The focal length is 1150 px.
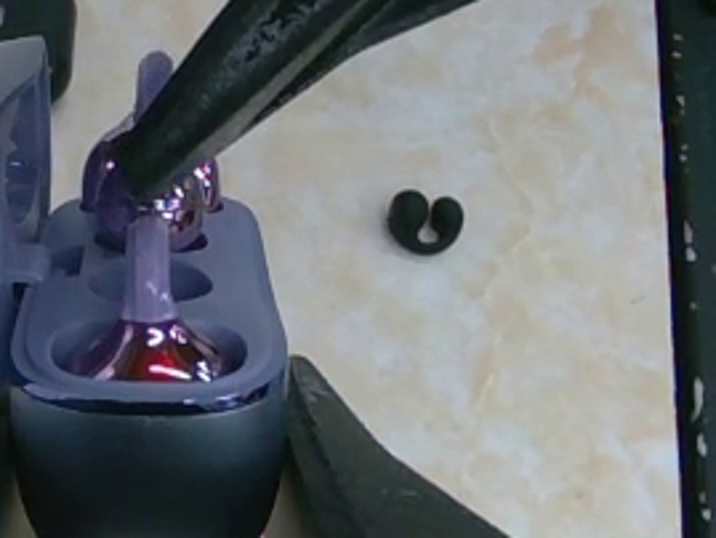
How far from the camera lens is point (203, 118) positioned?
10.6cm

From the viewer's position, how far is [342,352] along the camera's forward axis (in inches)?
15.37

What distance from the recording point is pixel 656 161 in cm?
46.8

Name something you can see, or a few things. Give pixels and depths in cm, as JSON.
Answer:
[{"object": "black earbud", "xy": [408, 222], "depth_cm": 41.5}, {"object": "charging case", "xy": [145, 435], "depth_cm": 10.0}, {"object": "pale purple earbud", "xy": [184, 195], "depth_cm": 11.9}]

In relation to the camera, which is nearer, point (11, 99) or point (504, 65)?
point (11, 99)

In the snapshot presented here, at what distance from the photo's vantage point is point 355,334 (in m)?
0.40

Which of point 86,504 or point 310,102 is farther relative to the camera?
point 310,102

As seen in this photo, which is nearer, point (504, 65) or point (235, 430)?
point (235, 430)

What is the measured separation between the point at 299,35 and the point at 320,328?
0.975 feet

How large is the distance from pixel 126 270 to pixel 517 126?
368 mm

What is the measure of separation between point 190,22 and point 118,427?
37.8 cm

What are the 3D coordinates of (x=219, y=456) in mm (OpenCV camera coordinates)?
(-13, 17, 103)

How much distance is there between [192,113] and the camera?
4.14 inches

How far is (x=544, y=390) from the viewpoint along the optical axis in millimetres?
401

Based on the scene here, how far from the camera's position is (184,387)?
0.333 ft

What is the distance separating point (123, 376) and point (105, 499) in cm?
1.1

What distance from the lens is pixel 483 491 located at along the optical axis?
0.38 m

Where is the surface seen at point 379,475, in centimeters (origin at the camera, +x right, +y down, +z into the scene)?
(0.1, 1.8, 10.2)
